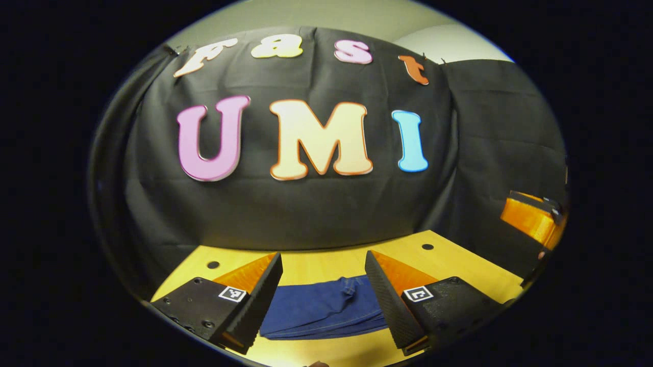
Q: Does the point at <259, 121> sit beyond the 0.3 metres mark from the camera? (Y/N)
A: Y.
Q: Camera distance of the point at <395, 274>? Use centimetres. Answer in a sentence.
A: The point at <395, 274> lies at roughly 8.7 centimetres from the camera.
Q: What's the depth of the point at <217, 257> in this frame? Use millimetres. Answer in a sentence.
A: The estimated depth of the point at <217, 257> from the camera is 502 millimetres.
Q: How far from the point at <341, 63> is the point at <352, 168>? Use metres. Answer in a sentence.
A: The 3D distance between the point at <352, 168> and the point at <341, 63> comes to 0.514 metres.
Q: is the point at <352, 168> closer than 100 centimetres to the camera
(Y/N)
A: Y.
